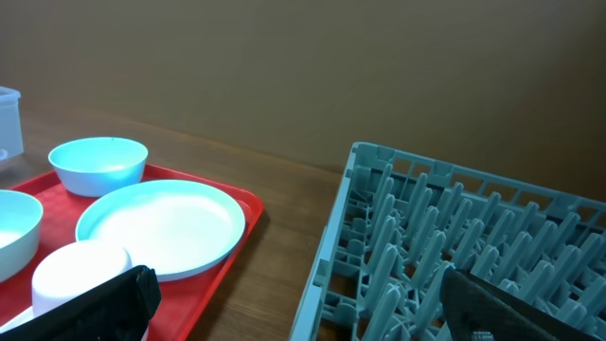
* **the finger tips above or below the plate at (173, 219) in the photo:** Below
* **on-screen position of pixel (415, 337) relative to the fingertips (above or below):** Below
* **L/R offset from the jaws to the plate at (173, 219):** Left: 166mm
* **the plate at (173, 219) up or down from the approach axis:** Down
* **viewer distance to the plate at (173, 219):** 399mm
